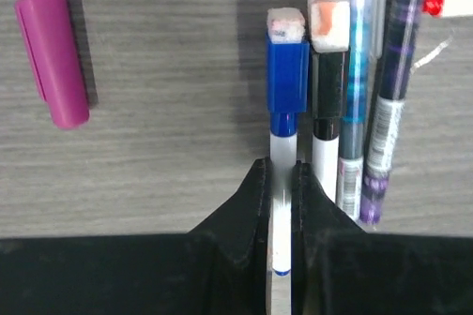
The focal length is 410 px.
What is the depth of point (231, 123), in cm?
14.6
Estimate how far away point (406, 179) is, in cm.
17.2
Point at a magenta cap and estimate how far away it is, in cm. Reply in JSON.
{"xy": [42, 7], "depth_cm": 10.8}
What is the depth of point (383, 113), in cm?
14.3
